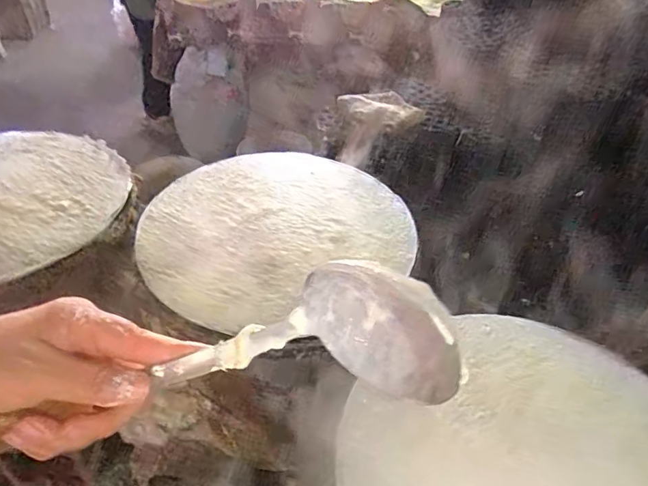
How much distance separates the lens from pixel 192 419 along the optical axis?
0.884 meters

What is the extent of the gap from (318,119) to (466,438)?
0.648 meters

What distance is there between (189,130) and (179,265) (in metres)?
1.973

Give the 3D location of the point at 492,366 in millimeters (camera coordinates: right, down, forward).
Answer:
(194, 141, 570)

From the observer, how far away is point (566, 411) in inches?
20.81

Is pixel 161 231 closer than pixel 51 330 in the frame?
No

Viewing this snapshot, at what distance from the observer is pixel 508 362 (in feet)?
1.887

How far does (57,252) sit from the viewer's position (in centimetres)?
67.5

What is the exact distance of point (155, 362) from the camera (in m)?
0.289

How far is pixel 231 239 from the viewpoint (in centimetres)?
69.8

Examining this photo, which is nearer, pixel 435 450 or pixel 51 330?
pixel 51 330

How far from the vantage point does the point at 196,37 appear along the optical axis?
1820 mm

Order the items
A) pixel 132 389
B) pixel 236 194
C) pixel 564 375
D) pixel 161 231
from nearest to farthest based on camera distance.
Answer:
pixel 132 389 < pixel 564 375 < pixel 161 231 < pixel 236 194

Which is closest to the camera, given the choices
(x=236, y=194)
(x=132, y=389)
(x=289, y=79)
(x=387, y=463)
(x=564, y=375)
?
(x=132, y=389)

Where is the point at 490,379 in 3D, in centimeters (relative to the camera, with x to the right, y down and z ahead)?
(18.7, 15.2, 55.6)

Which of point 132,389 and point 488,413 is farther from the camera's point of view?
point 488,413

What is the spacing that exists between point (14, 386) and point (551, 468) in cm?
46.3

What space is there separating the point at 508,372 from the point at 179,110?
2.210 meters

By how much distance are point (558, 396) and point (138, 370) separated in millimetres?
453

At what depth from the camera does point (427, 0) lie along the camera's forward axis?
1719 mm

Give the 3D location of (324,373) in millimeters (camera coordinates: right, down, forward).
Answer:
(0, 155, 591)

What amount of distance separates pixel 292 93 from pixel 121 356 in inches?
76.25

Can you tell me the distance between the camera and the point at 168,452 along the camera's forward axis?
954 mm
